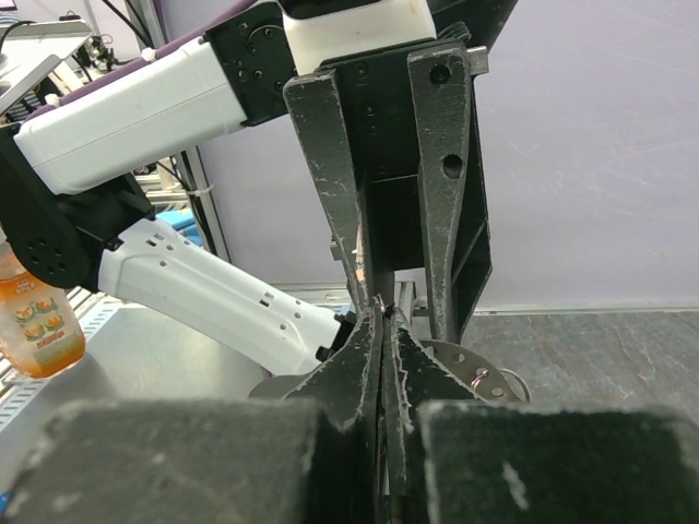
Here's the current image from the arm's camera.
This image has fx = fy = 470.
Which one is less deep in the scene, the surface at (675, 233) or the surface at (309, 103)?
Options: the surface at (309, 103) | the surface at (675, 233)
the surface at (309, 103)
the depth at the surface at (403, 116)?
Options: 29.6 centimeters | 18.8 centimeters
18.8 centimeters
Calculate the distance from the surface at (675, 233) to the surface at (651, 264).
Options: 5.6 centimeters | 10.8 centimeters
5.6 centimeters
